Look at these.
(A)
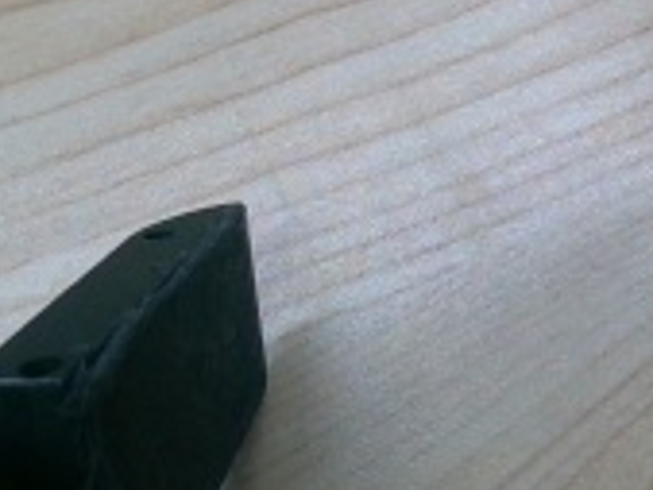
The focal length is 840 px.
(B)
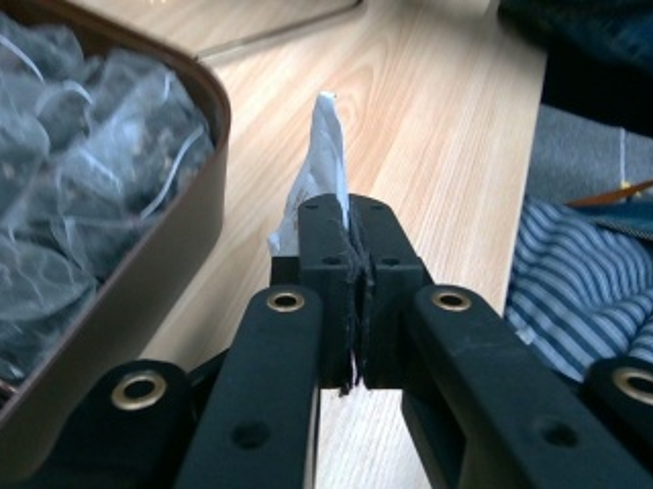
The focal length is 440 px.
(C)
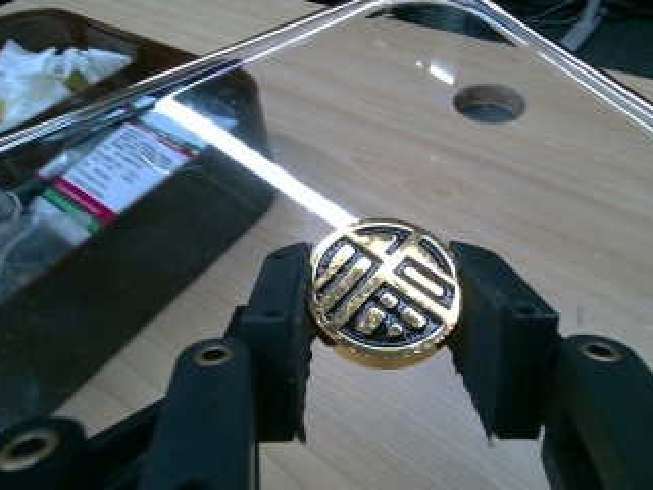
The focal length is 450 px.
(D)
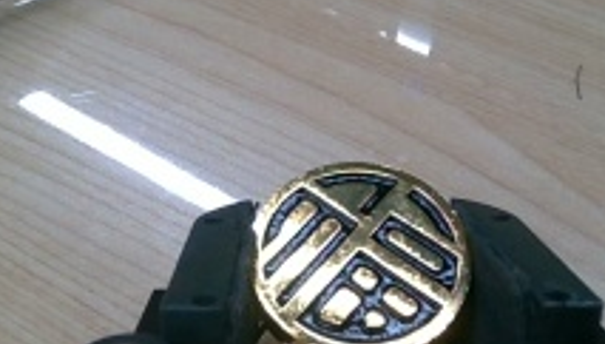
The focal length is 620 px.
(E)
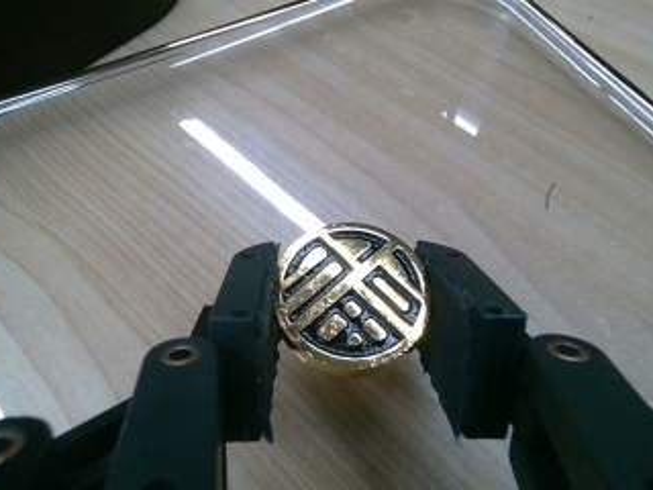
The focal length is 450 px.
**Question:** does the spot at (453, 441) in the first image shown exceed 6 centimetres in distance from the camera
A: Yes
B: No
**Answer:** A

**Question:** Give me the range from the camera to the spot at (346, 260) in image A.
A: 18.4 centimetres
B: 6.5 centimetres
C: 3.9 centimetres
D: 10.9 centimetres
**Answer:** D

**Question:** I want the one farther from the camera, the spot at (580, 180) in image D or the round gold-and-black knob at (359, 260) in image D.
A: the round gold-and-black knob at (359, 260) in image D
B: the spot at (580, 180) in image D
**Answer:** B

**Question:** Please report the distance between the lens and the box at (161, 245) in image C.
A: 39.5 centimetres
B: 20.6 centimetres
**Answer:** B

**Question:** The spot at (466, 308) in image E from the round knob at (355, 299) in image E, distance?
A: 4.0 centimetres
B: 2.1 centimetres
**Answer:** B

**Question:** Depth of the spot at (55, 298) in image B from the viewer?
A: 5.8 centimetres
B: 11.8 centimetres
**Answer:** B

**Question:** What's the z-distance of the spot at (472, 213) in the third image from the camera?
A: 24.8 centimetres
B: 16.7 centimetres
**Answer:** A

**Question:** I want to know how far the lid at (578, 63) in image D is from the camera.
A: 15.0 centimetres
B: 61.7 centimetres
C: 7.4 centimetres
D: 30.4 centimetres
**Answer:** A

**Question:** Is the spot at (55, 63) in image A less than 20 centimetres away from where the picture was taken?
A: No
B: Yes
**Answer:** B

